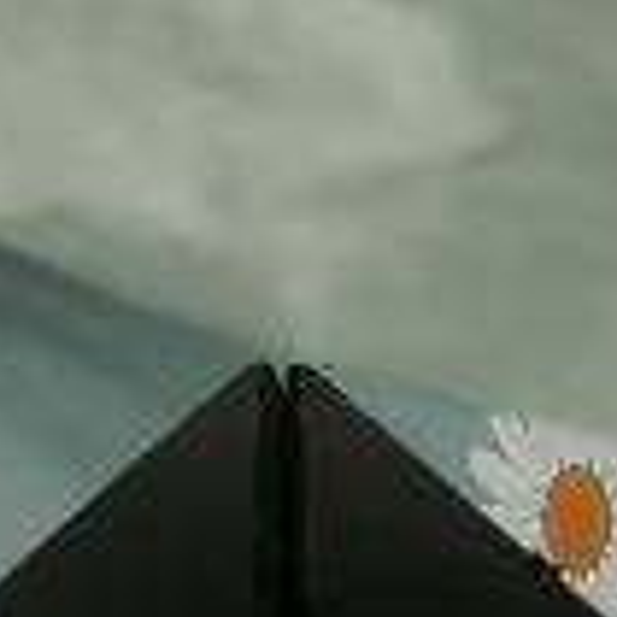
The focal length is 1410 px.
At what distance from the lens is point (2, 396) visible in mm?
379

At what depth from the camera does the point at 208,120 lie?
0.43 meters

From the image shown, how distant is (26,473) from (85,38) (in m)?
0.12

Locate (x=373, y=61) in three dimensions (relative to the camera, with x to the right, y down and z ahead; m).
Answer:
(0.022, -0.084, 0.477)

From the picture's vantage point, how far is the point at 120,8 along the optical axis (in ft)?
1.36

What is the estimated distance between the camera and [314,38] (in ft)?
1.51

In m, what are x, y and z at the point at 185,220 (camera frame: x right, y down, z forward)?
(-0.037, -0.026, 0.422)

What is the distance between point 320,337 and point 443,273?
0.200 feet

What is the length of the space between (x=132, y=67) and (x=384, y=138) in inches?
3.96

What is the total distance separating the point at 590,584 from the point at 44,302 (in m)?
0.24

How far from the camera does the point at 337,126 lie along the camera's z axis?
46.4 centimetres

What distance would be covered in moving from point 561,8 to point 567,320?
0.12 meters

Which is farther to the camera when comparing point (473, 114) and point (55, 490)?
point (473, 114)

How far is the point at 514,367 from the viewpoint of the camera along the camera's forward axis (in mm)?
505

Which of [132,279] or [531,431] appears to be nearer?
[132,279]

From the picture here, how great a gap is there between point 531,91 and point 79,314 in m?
0.21

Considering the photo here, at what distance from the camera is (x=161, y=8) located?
42.4cm

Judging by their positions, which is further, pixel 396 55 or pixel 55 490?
pixel 396 55

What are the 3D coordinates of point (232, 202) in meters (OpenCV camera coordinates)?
(-0.023, -0.033, 0.434)

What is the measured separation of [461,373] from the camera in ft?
1.60

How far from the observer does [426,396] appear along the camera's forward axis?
47.7cm
